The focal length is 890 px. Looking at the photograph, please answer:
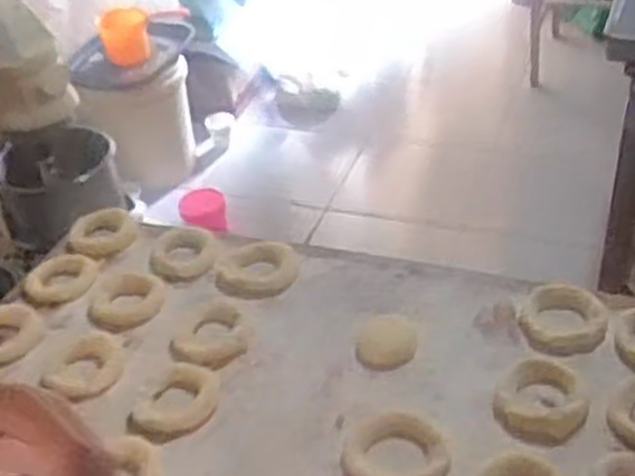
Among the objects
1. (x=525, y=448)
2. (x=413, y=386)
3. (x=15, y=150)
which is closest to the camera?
(x=525, y=448)

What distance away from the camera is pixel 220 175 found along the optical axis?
9.220 ft

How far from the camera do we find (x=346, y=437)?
2.069ft

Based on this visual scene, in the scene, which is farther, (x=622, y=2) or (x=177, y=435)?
(x=622, y=2)

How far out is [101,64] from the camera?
2.65 m

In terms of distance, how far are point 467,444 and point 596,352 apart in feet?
0.44

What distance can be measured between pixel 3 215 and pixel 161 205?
752 mm

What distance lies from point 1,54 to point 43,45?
85mm

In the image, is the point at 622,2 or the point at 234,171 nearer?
the point at 622,2

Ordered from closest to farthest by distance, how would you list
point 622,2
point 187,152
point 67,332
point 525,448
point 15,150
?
point 525,448
point 67,332
point 622,2
point 15,150
point 187,152

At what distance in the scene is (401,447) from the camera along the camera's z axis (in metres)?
0.62

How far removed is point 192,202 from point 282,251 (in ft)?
5.51

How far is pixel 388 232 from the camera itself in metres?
2.50

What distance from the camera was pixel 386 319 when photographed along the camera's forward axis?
73.3 centimetres

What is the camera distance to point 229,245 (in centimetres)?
83.2

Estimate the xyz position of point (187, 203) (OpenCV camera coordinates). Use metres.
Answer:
(-0.355, -0.093, 2.447)

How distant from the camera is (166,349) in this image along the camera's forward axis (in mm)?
722

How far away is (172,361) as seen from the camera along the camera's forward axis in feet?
2.32

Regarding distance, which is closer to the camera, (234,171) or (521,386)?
(521,386)

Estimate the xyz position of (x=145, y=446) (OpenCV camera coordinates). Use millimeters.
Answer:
(-122, 148, 637)

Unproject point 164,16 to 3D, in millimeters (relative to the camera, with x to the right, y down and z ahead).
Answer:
(-466, -678, 2740)

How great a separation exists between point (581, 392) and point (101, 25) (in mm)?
2169

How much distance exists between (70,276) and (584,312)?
0.45m
